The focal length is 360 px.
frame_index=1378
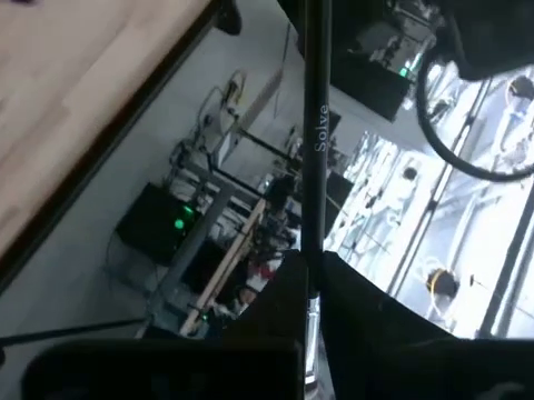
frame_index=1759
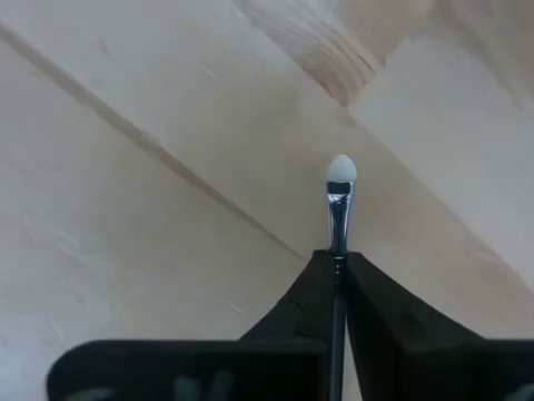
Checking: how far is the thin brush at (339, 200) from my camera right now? 0.11 meters
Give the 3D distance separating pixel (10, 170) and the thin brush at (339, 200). 0.09 meters
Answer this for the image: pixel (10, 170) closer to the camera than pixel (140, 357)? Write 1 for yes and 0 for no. 0
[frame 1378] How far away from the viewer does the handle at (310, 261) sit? 0.10 meters
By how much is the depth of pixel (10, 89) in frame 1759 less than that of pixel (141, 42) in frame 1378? 0.34 meters
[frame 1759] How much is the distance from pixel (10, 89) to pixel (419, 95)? 0.11 meters
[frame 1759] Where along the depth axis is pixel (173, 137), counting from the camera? 0.11 meters
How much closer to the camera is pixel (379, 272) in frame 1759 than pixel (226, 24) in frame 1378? 0.50 meters
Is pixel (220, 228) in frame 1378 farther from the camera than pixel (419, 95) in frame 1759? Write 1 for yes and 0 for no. 1
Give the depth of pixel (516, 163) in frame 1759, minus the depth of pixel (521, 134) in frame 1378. -3.37 meters
